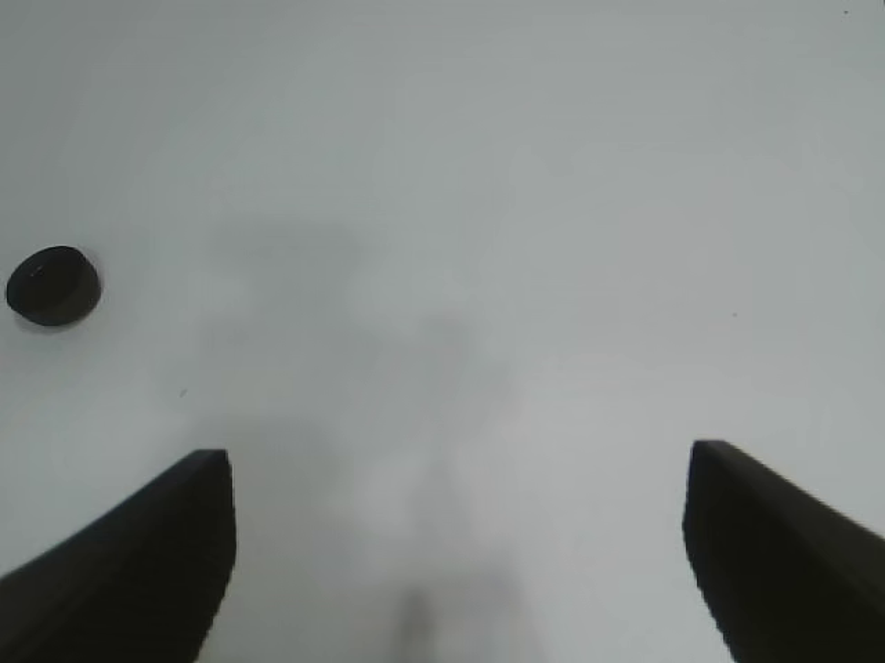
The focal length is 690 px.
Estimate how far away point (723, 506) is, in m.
0.105
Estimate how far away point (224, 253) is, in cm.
41.8
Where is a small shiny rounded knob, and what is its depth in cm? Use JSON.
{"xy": [53, 289], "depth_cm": 38.7}
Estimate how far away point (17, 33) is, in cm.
53.0
